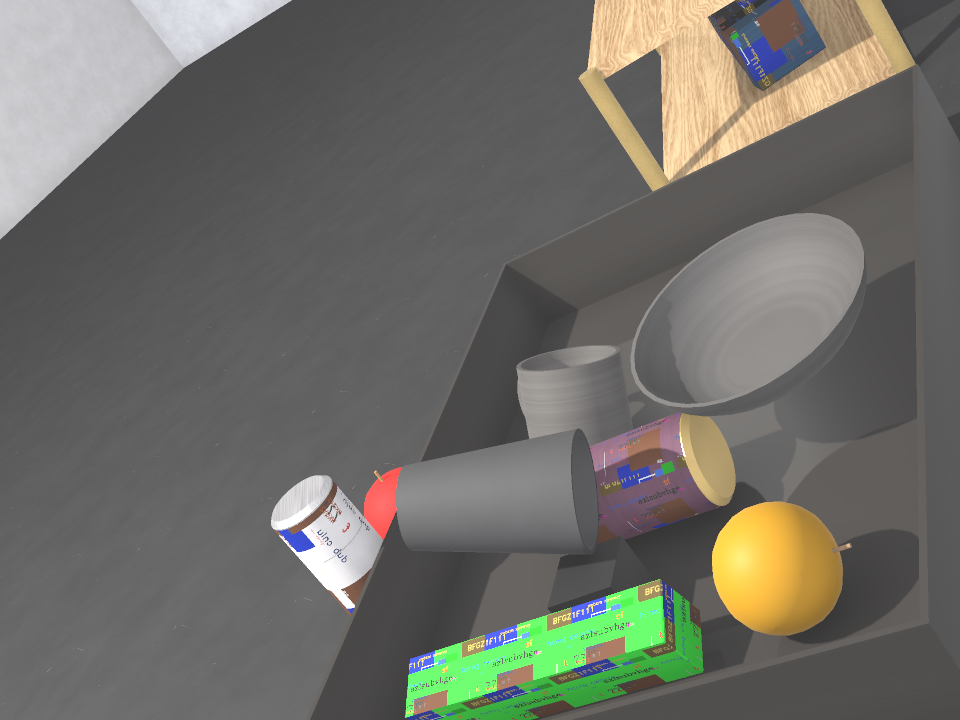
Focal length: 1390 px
the box seen at 773,41 camera range: 1.39m
sensor-to-mug seen at 575,392 distance: 0.96m
est. distance the box seen at 773,41 to the mug seen at 575,392: 0.59m
lens-to-can seen at 661,475 distance: 0.87m
